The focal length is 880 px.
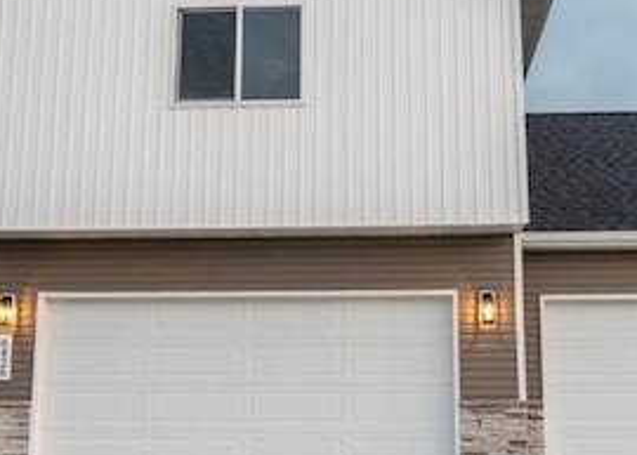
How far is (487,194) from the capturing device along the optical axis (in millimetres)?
9089

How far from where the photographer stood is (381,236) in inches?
382

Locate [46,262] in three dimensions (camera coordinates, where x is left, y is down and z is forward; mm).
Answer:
(3118, 401, 10116)

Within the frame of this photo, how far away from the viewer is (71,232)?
31.5ft

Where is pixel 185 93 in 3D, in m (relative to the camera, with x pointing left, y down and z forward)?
(1.47, -1.49, 9.69)

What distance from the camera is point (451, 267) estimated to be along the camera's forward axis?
9.71 m

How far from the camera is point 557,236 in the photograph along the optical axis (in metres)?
9.79

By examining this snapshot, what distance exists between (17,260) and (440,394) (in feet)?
16.5

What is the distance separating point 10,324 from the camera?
1000 cm

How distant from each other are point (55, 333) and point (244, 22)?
4150 millimetres

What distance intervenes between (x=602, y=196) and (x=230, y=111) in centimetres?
464

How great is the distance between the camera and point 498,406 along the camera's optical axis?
9391 millimetres

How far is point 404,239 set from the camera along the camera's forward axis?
9.74 metres

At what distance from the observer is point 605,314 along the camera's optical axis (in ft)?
33.1

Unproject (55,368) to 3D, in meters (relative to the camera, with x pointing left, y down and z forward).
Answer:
(3.00, 1.61, 10.09)
